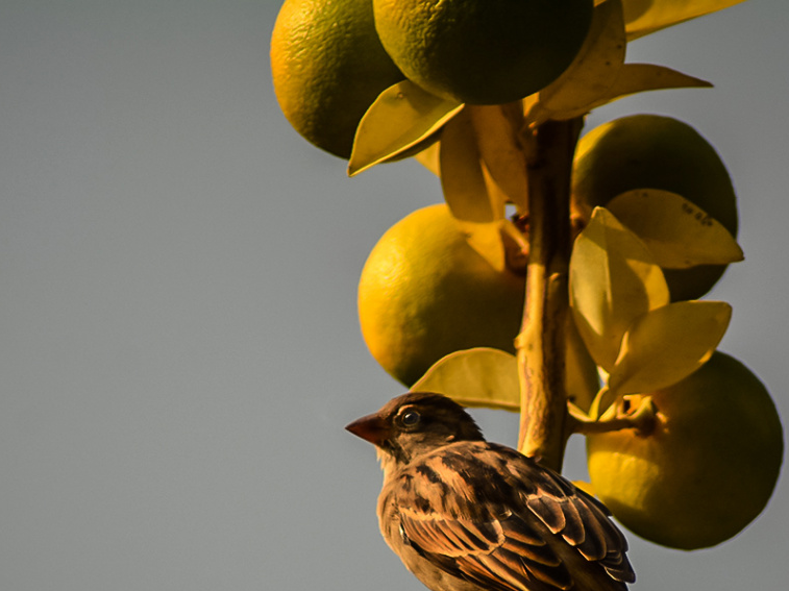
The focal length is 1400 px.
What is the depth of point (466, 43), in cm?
32.6
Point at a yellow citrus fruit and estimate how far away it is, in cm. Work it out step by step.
Position in the image: (693, 459)
Edges: (620, 520), (769, 397)
Span in pixels = sqrt((769 - 620)^2 + (520 - 397)^2) = 193 px
Actual span: about 5.1 cm
Depth = focal length * actual span / span in pixels = 1400 * 5.1 / 193 = 37.0 cm
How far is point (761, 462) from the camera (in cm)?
36.9
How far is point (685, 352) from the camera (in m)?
0.354
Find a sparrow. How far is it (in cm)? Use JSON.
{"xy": [524, 553], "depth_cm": 37.0}
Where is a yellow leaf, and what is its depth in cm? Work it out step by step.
Position in the image: (612, 284)
Edges: (608, 369), (613, 215)
Span in pixels = sqrt((613 - 608)^2 + (369 - 215)^2) = 154 px
Actual span: about 4.0 cm
Depth = focal length * actual span / span in pixels = 1400 * 4.0 / 154 = 36.4 cm
